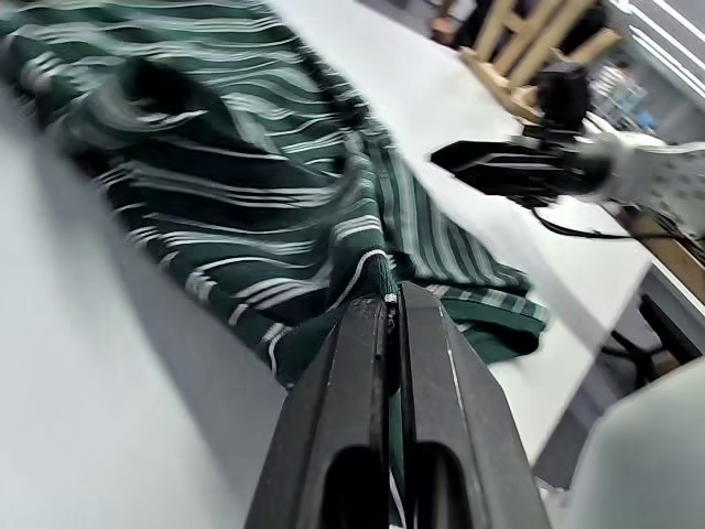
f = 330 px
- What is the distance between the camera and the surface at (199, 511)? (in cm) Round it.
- It's 11 cm away.
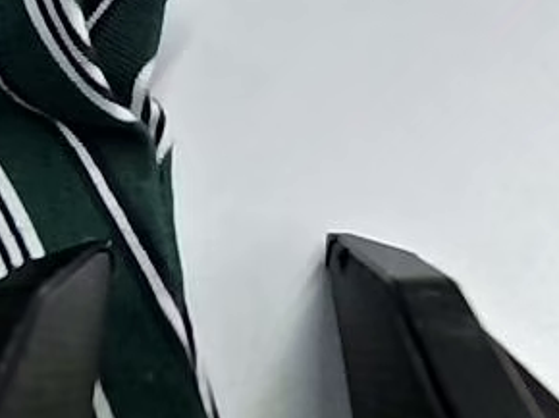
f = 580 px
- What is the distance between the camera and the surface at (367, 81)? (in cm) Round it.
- It's 12 cm away.
